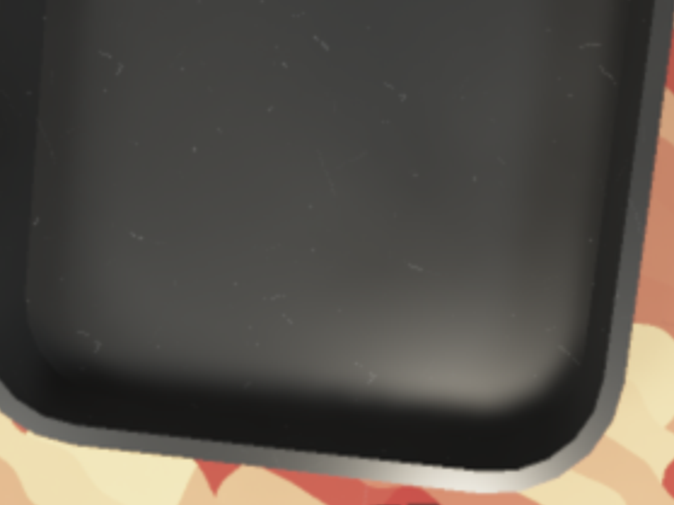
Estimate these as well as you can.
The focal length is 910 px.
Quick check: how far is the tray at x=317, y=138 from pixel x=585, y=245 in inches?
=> 3.0 inches
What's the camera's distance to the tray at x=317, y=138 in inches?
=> 9.6 inches
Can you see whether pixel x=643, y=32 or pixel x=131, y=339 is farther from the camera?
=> pixel x=131, y=339
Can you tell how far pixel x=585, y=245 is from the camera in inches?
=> 9.4 inches
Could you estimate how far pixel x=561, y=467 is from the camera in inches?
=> 8.6 inches
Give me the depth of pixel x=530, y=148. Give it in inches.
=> 9.4 inches
